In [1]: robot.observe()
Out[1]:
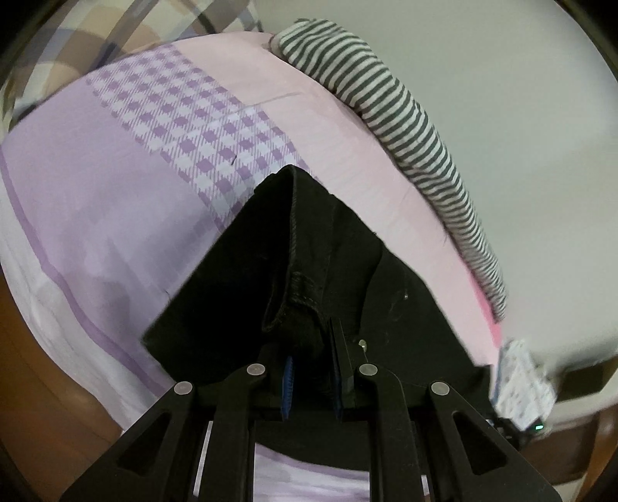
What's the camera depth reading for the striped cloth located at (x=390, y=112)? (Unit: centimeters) 32.1 centimeters
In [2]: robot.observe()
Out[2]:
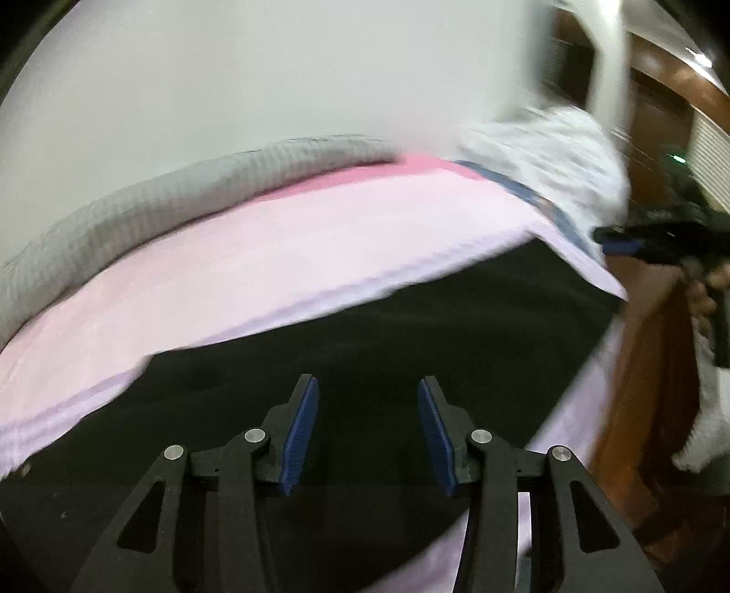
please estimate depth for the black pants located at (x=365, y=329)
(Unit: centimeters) 26.7 centimeters
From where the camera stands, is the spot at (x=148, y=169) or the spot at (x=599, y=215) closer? The spot at (x=148, y=169)
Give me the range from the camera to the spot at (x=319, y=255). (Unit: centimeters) 34.1 centimeters
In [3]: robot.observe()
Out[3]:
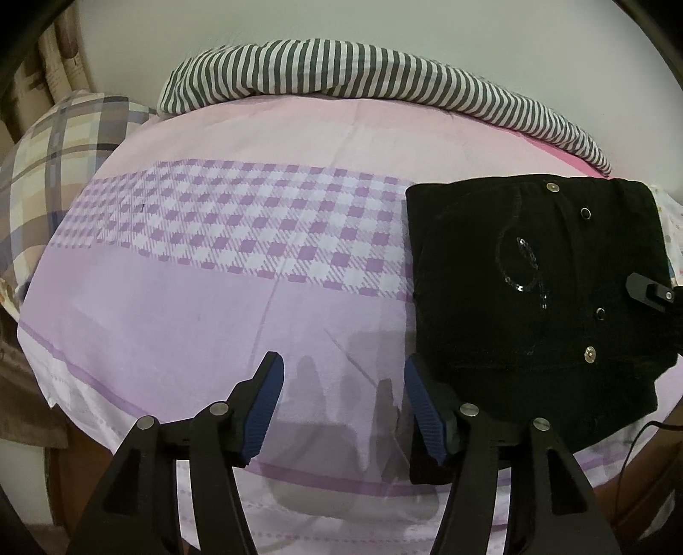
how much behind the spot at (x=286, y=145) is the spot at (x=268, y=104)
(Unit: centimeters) 6.0 centimeters
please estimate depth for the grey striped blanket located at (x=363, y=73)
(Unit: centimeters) 30.1 centimeters
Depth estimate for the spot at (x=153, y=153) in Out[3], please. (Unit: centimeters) 27.5 centimeters
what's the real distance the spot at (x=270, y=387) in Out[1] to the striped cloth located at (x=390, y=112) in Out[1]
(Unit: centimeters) 40.6 centimeters
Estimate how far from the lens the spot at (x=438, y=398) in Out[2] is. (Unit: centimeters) 9.8 centimeters
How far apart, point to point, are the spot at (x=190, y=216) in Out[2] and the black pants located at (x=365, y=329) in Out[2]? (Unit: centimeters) 33.4 centimeters
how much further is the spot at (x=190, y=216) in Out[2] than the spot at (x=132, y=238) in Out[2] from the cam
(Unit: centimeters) 5.8 centimeters
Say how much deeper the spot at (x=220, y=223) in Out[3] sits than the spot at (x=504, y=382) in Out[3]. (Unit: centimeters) 9.4 centimeters
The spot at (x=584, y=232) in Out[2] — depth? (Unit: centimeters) 66.2 centimeters
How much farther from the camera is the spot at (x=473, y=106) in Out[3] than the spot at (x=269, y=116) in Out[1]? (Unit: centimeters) 7.8 centimeters
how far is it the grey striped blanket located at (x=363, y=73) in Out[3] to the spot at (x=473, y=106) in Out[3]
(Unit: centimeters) 19.7 centimeters
